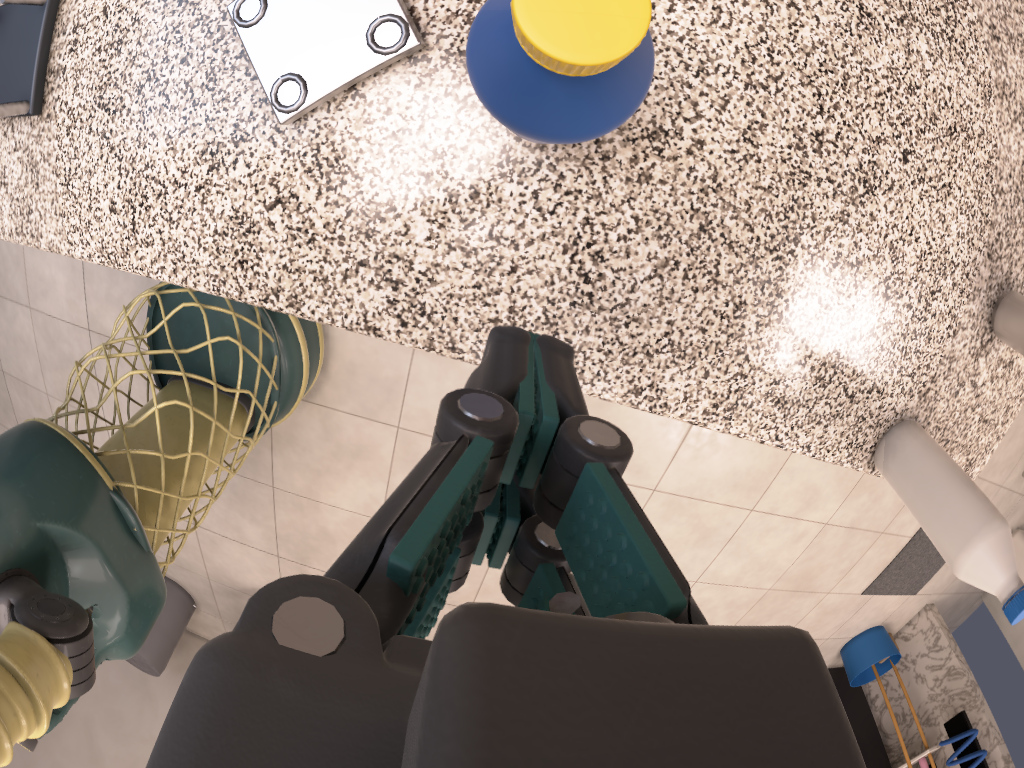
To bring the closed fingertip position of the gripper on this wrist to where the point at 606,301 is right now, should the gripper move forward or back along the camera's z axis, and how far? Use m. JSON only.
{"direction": "forward", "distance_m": 0.257}

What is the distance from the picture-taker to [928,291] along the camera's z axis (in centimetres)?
36.4

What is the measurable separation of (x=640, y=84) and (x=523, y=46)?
0.060 metres

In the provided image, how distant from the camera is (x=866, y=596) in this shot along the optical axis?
201.1 cm

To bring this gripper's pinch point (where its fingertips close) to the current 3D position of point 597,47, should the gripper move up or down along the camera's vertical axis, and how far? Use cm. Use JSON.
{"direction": "up", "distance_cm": 9.3}

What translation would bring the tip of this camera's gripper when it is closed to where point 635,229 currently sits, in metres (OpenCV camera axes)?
(0.100, -0.138, 0.226)

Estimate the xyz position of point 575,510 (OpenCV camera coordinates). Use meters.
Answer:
(0.012, 0.024, 0.089)

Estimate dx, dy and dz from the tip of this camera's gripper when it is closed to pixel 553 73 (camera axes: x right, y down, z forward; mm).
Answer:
(13, -107, -13)

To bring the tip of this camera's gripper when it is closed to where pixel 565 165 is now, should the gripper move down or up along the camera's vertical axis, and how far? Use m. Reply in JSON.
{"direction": "up", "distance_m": 0.182}

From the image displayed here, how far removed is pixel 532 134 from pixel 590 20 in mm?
76

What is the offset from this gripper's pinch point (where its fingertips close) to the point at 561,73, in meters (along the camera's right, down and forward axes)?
(0.014, -0.098, -0.026)

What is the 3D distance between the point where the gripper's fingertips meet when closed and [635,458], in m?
1.469

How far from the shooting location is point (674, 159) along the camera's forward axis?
13.05 inches

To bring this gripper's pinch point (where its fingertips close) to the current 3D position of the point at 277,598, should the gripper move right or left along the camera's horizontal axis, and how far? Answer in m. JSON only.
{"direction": "left", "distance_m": 0.026}

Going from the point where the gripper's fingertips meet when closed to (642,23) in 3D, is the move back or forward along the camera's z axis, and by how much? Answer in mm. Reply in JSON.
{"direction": "back", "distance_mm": 48}

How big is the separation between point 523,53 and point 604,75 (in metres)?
0.026

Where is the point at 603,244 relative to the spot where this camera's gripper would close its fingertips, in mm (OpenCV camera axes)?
(74, -126, 233)

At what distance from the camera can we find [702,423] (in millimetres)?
449

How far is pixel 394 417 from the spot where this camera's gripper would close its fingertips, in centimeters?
139.4

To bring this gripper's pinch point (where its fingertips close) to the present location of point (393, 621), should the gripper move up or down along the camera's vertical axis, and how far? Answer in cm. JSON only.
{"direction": "down", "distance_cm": 1.7}
